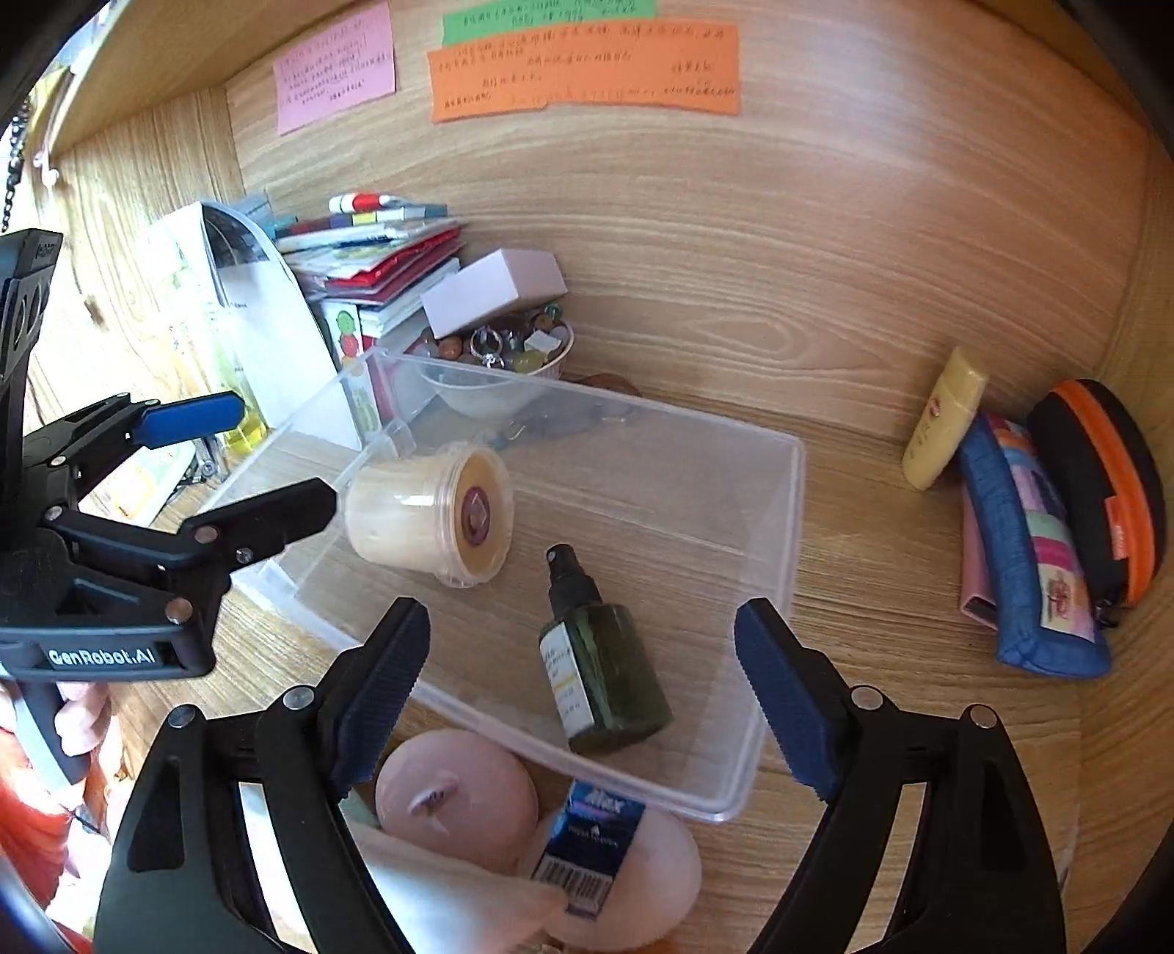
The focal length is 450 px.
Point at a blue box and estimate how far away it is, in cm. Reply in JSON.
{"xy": [588, 845], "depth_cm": 11.5}
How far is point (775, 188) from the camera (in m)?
0.212
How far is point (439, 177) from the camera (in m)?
0.270
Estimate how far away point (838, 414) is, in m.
0.302
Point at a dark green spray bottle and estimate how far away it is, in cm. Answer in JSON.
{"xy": [599, 661], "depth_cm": 15.5}
